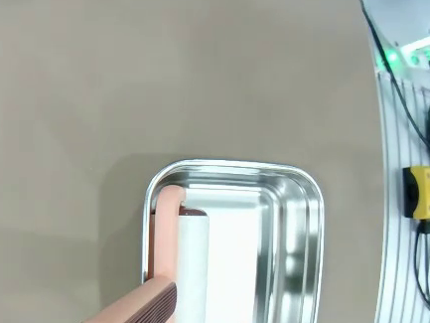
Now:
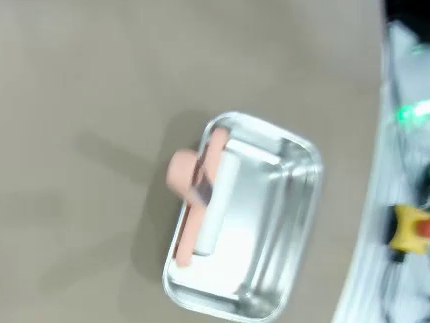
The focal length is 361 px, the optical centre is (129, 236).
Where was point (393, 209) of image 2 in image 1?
[409, 171]
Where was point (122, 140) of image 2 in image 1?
[48, 230]
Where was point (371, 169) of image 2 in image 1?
[383, 153]
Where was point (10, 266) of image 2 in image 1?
out of view
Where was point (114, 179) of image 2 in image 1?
[53, 282]
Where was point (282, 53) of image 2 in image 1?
[231, 34]
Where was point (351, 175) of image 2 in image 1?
[360, 171]
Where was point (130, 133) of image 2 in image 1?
[55, 217]
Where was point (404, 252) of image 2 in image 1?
out of view
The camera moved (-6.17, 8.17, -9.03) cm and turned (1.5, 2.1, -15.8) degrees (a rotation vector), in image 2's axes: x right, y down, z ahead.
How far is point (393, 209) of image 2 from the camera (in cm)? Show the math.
Match in image 1: (409, 171)
Lens distortion: too large to triangulate
Depth ~ 54.0 cm
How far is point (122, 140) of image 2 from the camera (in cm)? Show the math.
Match in image 1: (48, 230)
Lens distortion: small
With the camera's turn undone = (48, 230) rotated by (-1.5, -2.1, 15.8) degrees = (38, 215)
Parallax in x = 38 - 122 = -84 px
Pixels from centre = 38 - 129 = -91 px
Depth = (focal length * move right - pixels from centre * move ahead) / parallax = (361 * (-6.17) - (-91) * (-9.03)) / (-84) = (-2227.37 - 821.73) / (-84) = -3049.1 / (-84) = 36.3 cm
